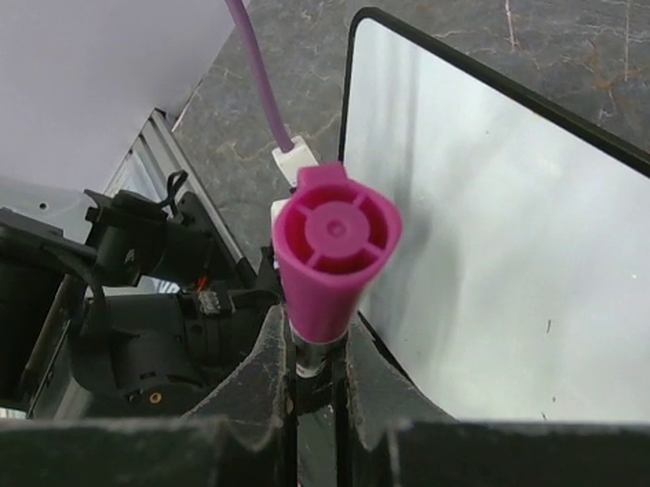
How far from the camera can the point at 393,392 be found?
0.298 feet

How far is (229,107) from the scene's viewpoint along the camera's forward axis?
65.6 centimetres

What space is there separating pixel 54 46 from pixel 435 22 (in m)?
0.490

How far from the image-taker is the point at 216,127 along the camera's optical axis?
66.2 centimetres

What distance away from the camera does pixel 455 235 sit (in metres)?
0.284

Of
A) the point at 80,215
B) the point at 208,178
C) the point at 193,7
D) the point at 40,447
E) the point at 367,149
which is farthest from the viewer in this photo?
the point at 193,7

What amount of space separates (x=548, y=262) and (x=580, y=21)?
223 mm

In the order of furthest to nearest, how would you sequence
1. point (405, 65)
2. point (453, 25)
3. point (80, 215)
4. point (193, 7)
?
point (193, 7) > point (80, 215) > point (453, 25) > point (405, 65)

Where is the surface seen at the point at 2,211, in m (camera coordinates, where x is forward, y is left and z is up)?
(0.256, 0.155, 0.015)

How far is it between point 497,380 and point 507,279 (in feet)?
0.187

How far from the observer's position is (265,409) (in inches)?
3.32

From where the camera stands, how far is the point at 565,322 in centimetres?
23.3

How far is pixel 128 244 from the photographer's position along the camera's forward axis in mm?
472

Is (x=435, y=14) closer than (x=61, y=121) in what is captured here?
Yes

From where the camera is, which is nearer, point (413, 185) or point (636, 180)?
point (636, 180)

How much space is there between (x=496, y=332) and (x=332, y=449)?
0.199 metres

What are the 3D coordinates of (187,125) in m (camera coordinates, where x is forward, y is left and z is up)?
(0.717, 0.182, 0.156)

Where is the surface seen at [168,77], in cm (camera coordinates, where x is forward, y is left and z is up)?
(77.1, 22.3, 23.7)

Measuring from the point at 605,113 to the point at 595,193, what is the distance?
16.7 centimetres

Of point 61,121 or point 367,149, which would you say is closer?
point 367,149

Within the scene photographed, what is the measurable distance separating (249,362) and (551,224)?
0.545 ft

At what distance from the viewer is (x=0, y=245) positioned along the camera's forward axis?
23.6 cm

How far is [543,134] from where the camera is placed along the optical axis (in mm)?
221
